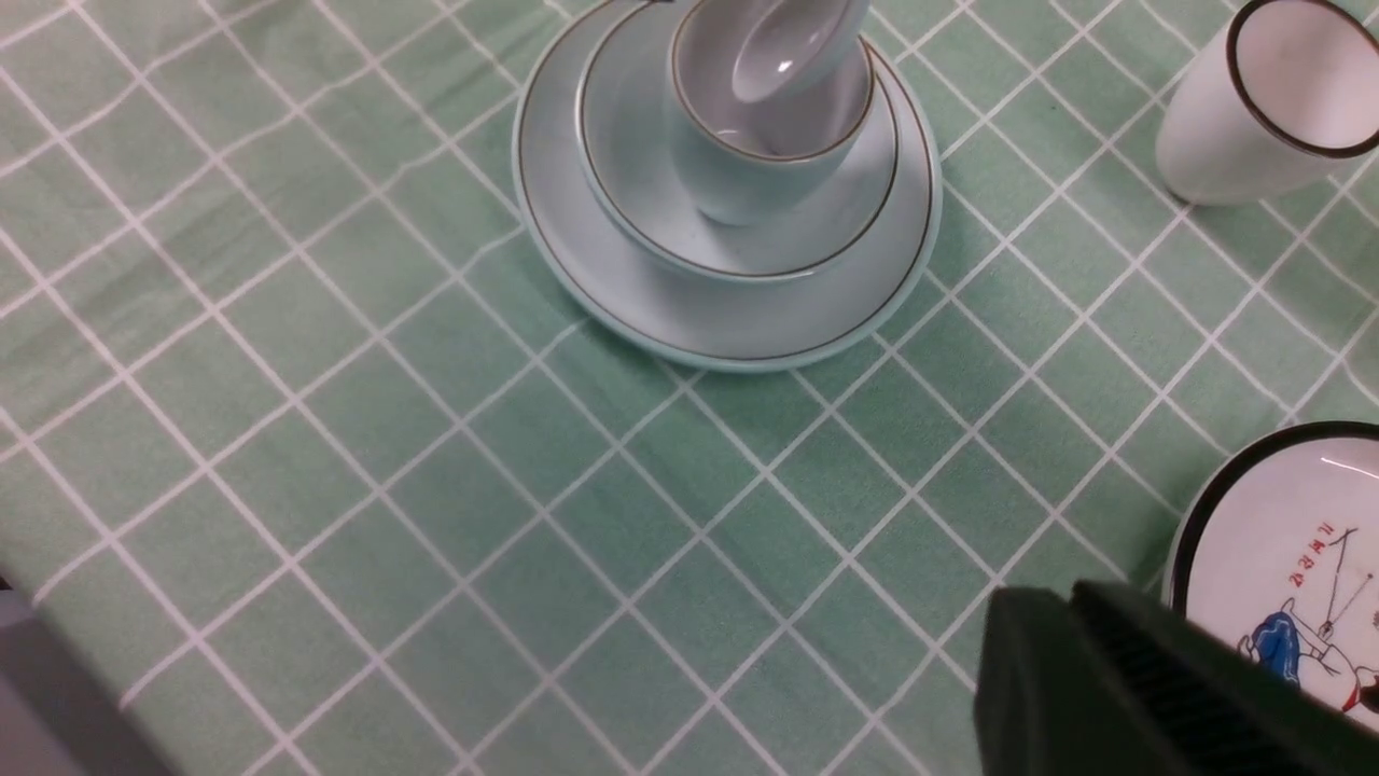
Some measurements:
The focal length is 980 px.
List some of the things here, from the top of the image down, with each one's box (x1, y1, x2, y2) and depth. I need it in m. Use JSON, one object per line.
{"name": "white spoon", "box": [733, 0, 869, 103], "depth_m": 0.351}
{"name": "light grey cup", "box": [664, 0, 875, 225], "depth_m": 0.339}
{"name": "white cup with black rim", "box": [1156, 0, 1379, 205], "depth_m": 0.431}
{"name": "white plate with black rim", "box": [513, 2, 942, 372], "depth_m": 0.396}
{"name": "white plate with black rim", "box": [1165, 421, 1379, 731], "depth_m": 0.421}

